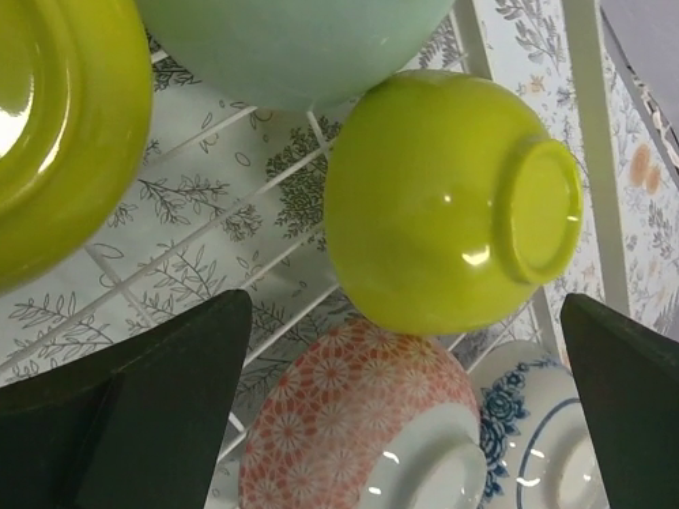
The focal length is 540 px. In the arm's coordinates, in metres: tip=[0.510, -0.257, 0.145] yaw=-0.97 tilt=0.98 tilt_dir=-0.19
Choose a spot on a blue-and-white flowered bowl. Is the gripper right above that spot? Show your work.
Blue-and-white flowered bowl: pixel (543, 471)
Where the gripper would land: (212, 237)
Error right in the image ≈ 0.117 m
Error up in the image ≈ -0.127 m
Image right, in the arm's axes = (cos(yaw), sin(yaw)) = (cos(-0.97), sin(-0.97)) = (0.565, -0.825)
Image up, in the arm's axes = (-sin(yaw), cos(yaw)) = (0.825, 0.565)
Move = error right · image right + error up · image up = 0.117 · (0.565, -0.825) + (-0.127) · (0.825, 0.565) = (-0.039, -0.168) m
Goal = tip + move = (0.510, -0.257) + (-0.039, -0.168) = (0.471, -0.425) m
Distance to move = √((-0.039)² + (-0.168)²) = 0.172 m
Lined up (within 0.02 m)? 0.172 ≥ 0.02, so no
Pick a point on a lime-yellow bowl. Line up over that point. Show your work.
Lime-yellow bowl: pixel (452, 195)
Where the gripper would land: (212, 237)
Error right in the image ≈ 0.033 m
Error up in the image ≈ 0.026 m
Image right, in the arm's axes = (cos(yaw), sin(yaw)) = (cos(-0.97), sin(-0.97)) = (0.565, -0.825)
Image up, in the arm's axes = (-sin(yaw), cos(yaw)) = (0.825, 0.565)
Move = error right · image right + error up · image up = 0.033 · (0.565, -0.825) + 0.026 · (0.825, 0.565) = (0.040, -0.013) m
Goal = tip + move = (0.510, -0.257) + (0.040, -0.013) = (0.550, -0.270) m
Distance to move = √(0.040² + (-0.013)²) = 0.042 m
Lined up before the move (within 0.02 m)? 0.042 ≥ 0.02, so no
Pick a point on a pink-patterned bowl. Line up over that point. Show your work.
Pink-patterned bowl: pixel (363, 471)
Where the gripper would land: (212, 237)
Error right in the image ≈ 0.005 m
Error up in the image ≈ -0.072 m
Image right, in the arm's axes = (cos(yaw), sin(yaw)) = (cos(-0.97), sin(-0.97)) = (0.565, -0.825)
Image up, in the arm's axes = (-sin(yaw), cos(yaw)) = (0.825, 0.565)
Move = error right · image right + error up · image up = 0.005 · (0.565, -0.825) + (-0.072) · (0.825, 0.565) = (-0.057, -0.045) m
Goal = tip + move = (0.510, -0.257) + (-0.057, -0.045) = (0.453, -0.302) m
Distance to move = √((-0.057)² + (-0.045)²) = 0.073 m
Lined up before the move (within 0.02 m)? 0.073 ≥ 0.02, so no
